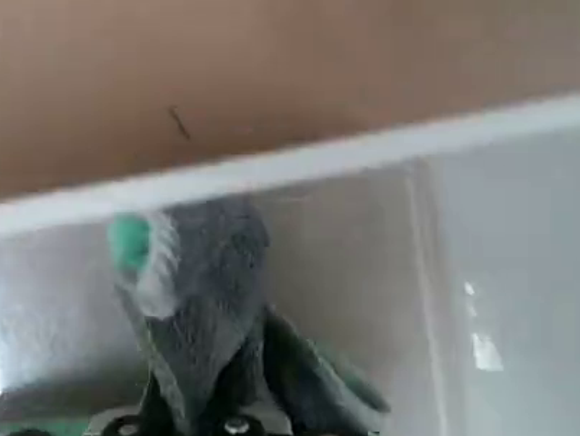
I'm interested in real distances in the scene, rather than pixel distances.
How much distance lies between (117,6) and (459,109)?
0.110 metres

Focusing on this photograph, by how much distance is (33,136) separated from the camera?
0.160 meters

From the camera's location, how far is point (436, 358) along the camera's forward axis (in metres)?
0.192

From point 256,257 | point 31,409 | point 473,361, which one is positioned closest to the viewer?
point 256,257

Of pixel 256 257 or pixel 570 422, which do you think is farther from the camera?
pixel 570 422

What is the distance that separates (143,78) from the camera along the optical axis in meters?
0.163

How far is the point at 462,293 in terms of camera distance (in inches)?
7.48

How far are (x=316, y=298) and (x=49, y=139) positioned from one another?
96mm

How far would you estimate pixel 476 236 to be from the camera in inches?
7.38

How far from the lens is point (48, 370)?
6.72 inches

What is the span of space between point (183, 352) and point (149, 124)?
73 mm

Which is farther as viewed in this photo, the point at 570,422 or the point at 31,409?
the point at 570,422

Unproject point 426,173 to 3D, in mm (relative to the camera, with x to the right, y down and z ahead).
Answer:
(43, -14, 181)

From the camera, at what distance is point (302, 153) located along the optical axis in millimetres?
173

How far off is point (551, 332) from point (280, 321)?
9.8 centimetres

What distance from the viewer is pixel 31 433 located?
0.104m

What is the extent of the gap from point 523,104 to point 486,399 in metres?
0.098

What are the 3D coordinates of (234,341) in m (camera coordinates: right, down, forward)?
(-0.014, 0.030, 0.137)

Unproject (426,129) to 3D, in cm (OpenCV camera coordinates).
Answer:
(4.2, -2.8, 17.9)

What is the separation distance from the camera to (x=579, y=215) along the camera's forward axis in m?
0.194

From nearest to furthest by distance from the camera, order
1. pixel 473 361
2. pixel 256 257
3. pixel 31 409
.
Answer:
pixel 256 257
pixel 31 409
pixel 473 361

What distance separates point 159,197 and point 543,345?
0.451 ft

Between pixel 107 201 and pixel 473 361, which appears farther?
pixel 473 361
